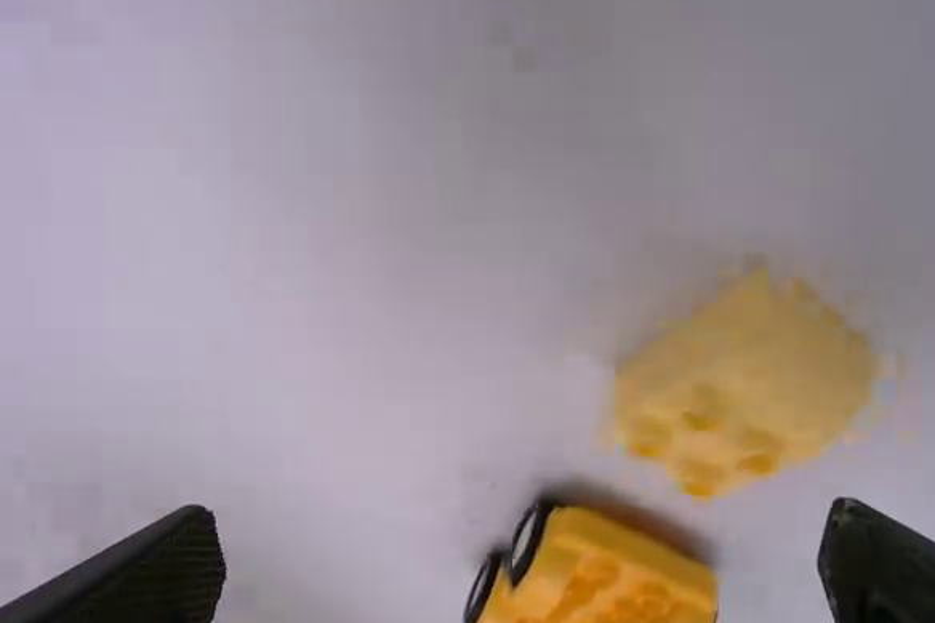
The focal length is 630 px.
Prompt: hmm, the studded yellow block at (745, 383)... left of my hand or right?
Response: Right.

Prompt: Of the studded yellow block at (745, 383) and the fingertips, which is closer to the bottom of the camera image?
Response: The fingertips.

